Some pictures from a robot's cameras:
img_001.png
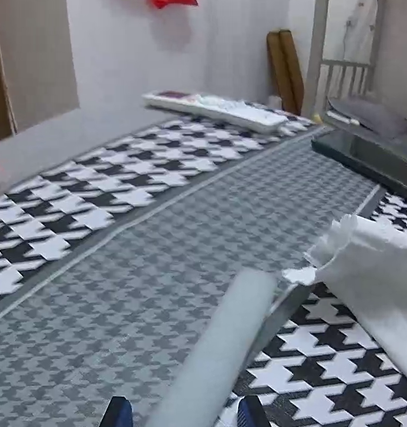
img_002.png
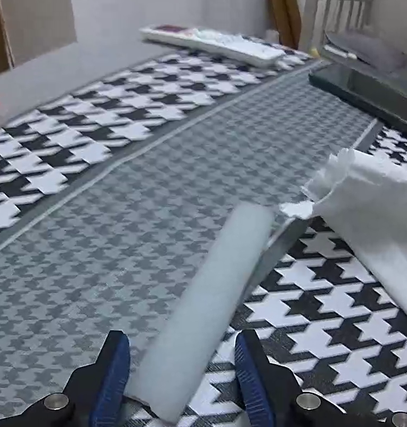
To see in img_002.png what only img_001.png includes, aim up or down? up
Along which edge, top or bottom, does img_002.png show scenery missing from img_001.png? bottom
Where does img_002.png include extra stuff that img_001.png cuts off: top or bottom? bottom
